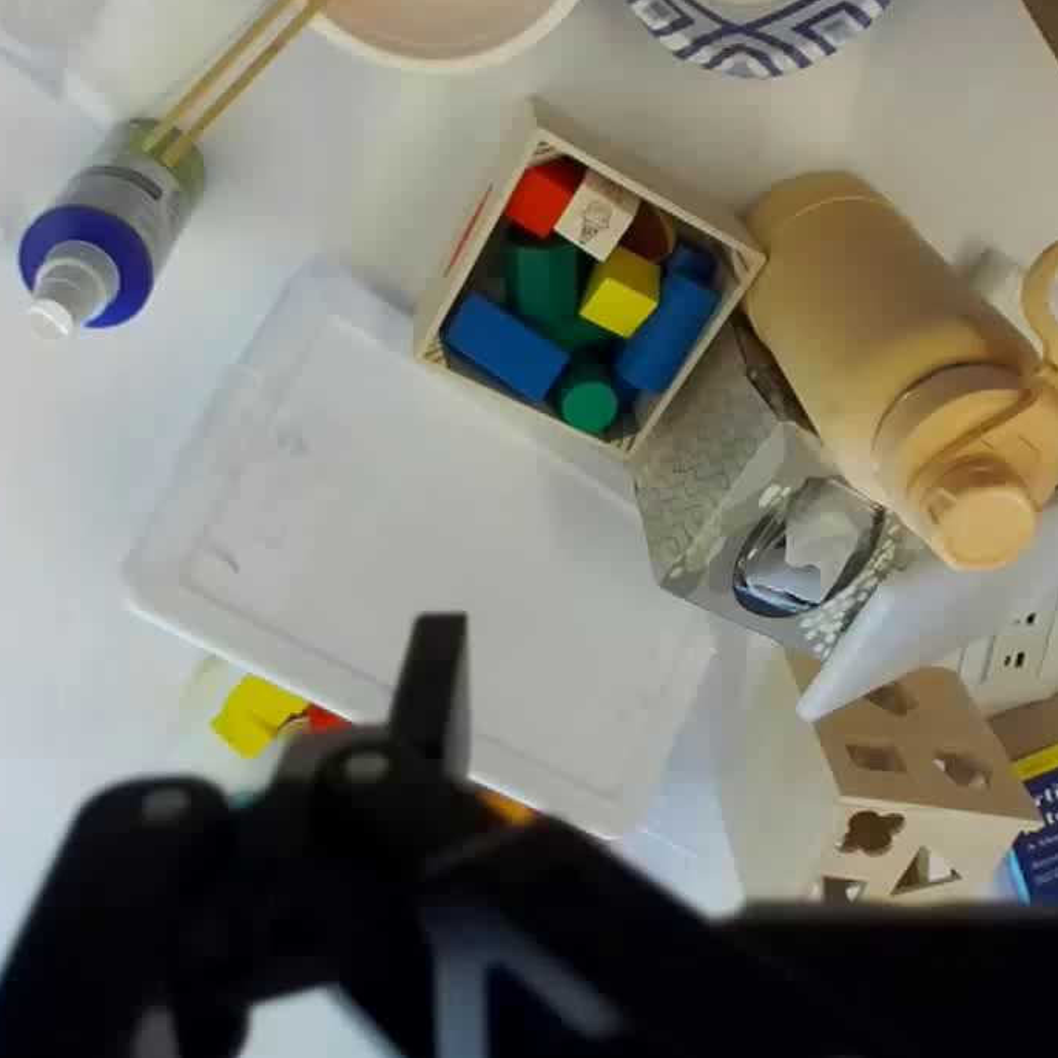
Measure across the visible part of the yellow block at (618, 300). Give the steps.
Real size ≈ 4.1 cm
Opposite edges: (604, 329), (641, 256)
Size in pixels = √((641 - 604)² + (329 - 256)²) = 82 px
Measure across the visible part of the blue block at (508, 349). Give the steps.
Real size ≈ 6.2 cm
Opposite edges: (454, 314), (556, 381)
Size in pixels = √((556 - 454)² + (381 - 314)²) = 122 px
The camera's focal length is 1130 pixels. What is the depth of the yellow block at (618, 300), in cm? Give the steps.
Depth = focal length · real size / size in pixels = 1130 · 4.1 / 82 = 56.5 cm
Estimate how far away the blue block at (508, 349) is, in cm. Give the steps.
Depth = focal length · real size / size in pixels = 1130 · 6.2 / 122 = 57.4 cm
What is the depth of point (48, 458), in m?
0.649
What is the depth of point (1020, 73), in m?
0.574
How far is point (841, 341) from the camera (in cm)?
48.6
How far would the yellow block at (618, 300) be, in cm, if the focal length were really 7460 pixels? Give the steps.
Depth = focal length · real size / size in pixels = 7460 · 4.1 / 82 = 373.0 cm
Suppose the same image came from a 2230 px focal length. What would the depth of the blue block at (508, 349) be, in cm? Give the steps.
Depth = focal length · real size / size in pixels = 2230 · 6.2 / 122 = 113.3 cm
